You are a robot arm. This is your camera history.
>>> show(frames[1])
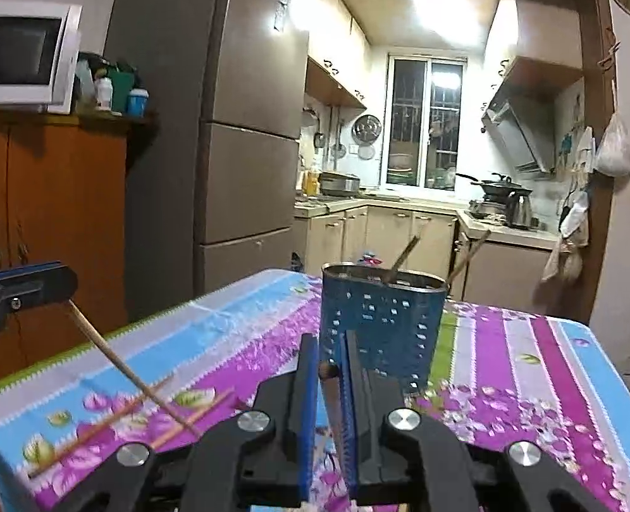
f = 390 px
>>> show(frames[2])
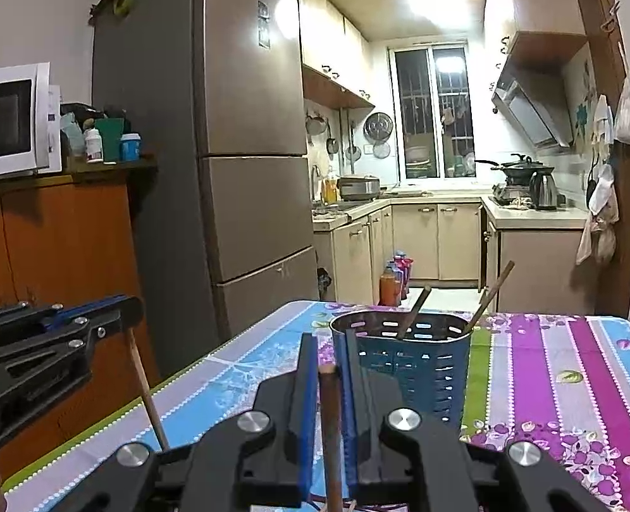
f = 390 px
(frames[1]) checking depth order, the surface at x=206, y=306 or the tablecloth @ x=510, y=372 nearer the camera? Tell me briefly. The tablecloth @ x=510, y=372, by the look of it.
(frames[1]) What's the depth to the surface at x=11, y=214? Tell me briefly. Roughly 0.70 meters from the viewpoint.
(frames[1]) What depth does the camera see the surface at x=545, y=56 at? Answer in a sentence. The surface at x=545, y=56 sits about 1.45 meters away.
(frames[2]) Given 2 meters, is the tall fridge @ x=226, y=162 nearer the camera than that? yes
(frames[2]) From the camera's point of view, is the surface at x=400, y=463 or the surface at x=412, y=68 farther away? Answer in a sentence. The more distant is the surface at x=412, y=68.
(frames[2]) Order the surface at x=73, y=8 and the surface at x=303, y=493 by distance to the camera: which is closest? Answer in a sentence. I'd say the surface at x=303, y=493.
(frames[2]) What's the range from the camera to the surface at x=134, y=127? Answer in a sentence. It's about 1.12 meters away.
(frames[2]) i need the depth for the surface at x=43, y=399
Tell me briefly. About 0.12 meters from the camera.
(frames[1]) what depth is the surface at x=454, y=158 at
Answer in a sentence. I'd say 3.54 meters.
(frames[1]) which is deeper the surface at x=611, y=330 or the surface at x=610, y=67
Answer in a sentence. My answer is the surface at x=611, y=330.
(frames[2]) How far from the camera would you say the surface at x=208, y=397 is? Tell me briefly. Maybe 0.54 meters.
